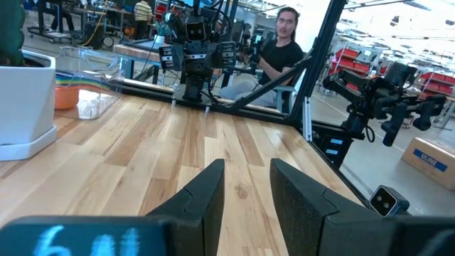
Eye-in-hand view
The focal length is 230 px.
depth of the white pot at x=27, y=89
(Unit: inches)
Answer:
The camera sees the white pot at x=27, y=89 at a depth of 12.2 in.
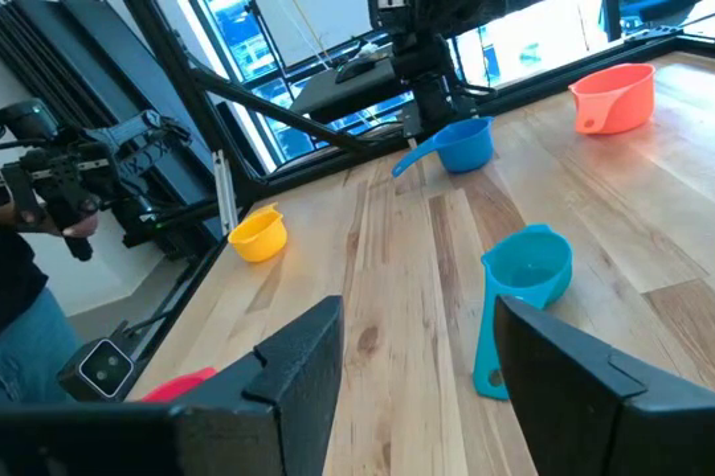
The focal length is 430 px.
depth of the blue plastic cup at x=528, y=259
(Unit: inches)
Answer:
The camera sees the blue plastic cup at x=528, y=259 at a depth of 12.8 in.
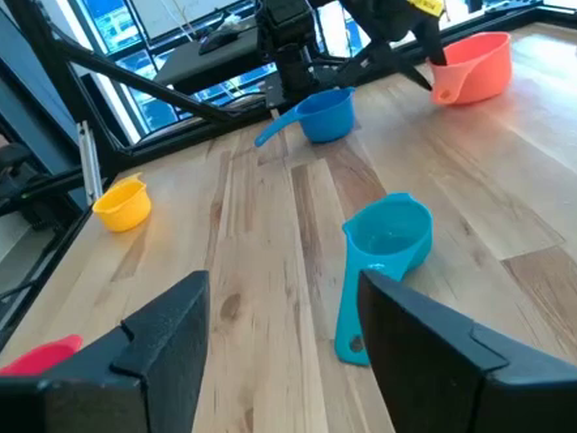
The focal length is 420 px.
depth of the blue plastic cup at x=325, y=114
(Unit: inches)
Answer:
The camera sees the blue plastic cup at x=325, y=114 at a depth of 20.5 in.
